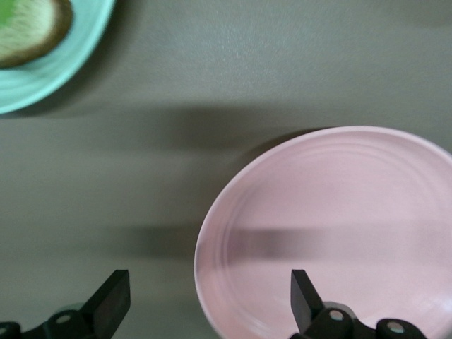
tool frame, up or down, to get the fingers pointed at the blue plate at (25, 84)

You'd move up.

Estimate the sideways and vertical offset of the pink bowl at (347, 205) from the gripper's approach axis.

The gripper should go 3.7 in right and 1.4 in up.

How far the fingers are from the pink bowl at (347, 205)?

4.2 in away.

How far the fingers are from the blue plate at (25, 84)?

6.3 in away.

